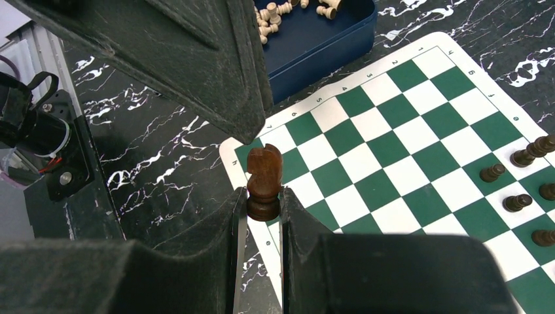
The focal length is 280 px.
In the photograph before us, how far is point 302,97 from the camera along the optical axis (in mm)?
381

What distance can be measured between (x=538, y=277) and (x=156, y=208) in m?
0.419

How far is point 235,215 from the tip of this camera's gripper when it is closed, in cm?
4.8

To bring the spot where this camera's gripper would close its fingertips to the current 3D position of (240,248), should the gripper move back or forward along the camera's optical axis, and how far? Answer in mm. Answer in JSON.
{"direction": "back", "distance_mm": 41}

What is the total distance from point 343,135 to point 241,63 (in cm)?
26.6

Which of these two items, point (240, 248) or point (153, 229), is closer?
point (240, 248)

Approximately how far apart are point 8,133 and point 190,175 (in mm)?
228

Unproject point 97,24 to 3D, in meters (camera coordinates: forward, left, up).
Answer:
(0.090, 0.058, 0.044)

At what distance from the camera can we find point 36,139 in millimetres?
391

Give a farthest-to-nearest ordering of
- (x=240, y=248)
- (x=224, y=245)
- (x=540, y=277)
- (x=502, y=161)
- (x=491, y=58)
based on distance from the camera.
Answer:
(x=491, y=58)
(x=502, y=161)
(x=540, y=277)
(x=240, y=248)
(x=224, y=245)

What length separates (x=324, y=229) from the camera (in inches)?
3.51

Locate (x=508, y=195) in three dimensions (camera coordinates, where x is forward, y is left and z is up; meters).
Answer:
(0.287, -0.235, -0.037)

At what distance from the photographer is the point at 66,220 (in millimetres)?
397

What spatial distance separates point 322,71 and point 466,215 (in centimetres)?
23.5

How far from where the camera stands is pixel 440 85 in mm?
343

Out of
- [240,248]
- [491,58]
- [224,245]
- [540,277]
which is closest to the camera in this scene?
[224,245]

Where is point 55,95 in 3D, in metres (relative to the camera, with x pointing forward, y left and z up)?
(0.484, 0.384, 0.111)

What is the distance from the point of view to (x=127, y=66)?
0.091 meters

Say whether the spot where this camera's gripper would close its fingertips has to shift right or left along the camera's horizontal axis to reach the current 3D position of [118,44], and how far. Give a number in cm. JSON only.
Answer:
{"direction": "left", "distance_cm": 4.5}

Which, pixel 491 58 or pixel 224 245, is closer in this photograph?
pixel 224 245

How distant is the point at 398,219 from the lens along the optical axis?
301mm

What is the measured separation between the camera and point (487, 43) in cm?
34.9

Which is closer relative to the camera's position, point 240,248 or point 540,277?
point 240,248

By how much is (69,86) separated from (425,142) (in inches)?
22.56

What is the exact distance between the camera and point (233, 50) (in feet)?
0.321

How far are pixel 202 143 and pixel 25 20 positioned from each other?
0.509 meters

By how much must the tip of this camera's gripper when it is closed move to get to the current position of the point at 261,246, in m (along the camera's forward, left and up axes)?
(0.175, 0.011, -0.082)
